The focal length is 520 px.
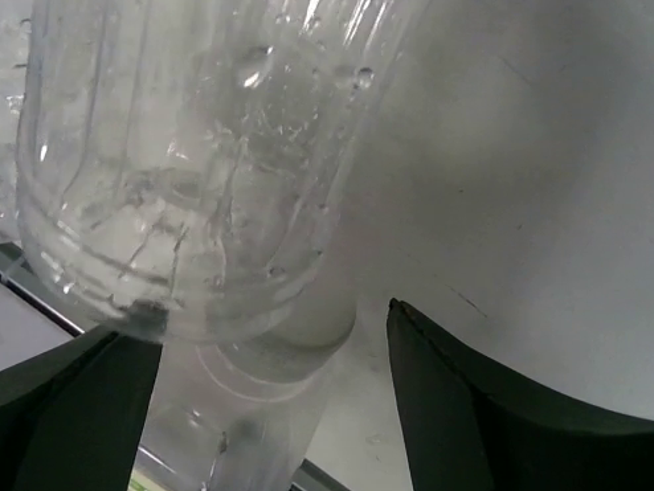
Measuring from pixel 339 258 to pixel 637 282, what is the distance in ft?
0.29

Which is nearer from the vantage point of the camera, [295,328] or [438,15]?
[438,15]

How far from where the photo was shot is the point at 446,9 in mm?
119

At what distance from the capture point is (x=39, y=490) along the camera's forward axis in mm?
75

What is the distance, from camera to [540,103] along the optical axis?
0.409 feet

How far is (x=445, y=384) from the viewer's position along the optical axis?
9.5 centimetres

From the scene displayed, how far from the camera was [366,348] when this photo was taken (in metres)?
0.20

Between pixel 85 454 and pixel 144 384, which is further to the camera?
pixel 144 384

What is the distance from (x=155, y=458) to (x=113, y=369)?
0.06 metres

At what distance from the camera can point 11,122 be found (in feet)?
0.65

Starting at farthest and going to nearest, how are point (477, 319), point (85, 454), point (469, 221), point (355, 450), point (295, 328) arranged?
point (355, 450) → point (295, 328) → point (477, 319) → point (469, 221) → point (85, 454)

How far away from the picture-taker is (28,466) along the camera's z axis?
0.236ft

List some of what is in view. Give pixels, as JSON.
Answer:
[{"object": "clear bottle", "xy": [204, 127]}]

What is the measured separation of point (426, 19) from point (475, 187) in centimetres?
4.6

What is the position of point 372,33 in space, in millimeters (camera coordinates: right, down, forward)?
(11, -52, 128)

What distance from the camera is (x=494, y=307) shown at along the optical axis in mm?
168

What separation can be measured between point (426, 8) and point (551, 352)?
113mm

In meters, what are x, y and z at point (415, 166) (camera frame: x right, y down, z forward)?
(0.024, -0.022, 0.147)
